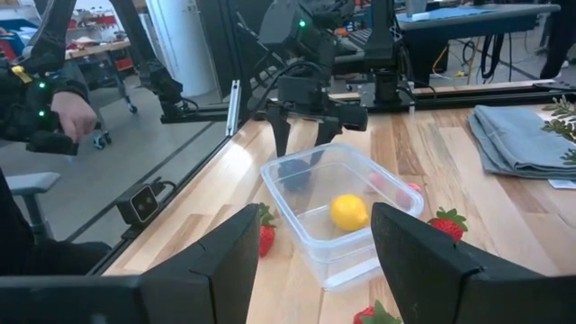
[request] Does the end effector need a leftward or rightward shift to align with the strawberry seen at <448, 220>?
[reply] Right.
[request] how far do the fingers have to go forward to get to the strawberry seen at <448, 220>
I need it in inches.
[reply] About 7.0 inches.
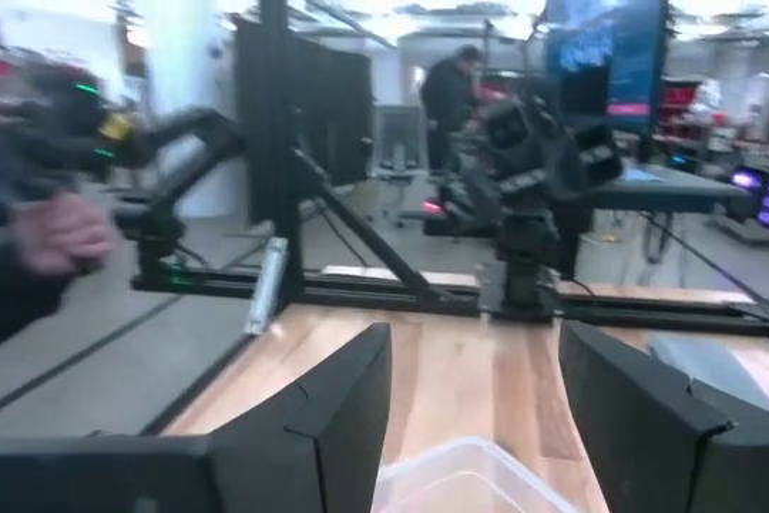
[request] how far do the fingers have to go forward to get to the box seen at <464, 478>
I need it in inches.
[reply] About 6.2 inches.
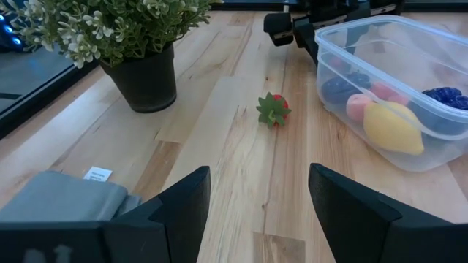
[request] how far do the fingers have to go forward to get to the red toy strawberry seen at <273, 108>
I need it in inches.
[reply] About 6.3 inches.
